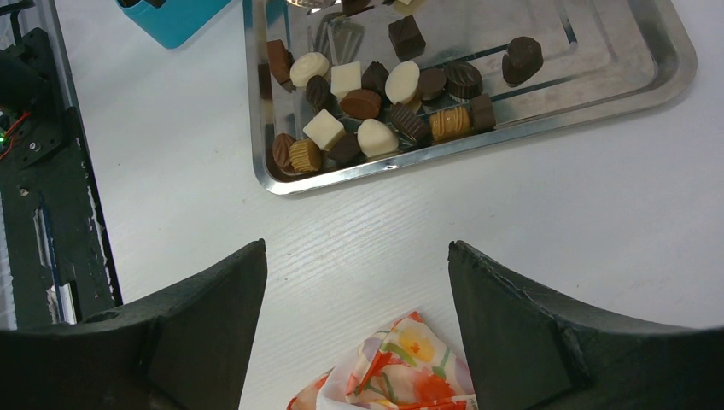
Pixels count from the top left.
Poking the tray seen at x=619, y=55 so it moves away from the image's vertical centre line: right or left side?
left
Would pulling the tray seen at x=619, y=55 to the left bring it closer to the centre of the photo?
yes
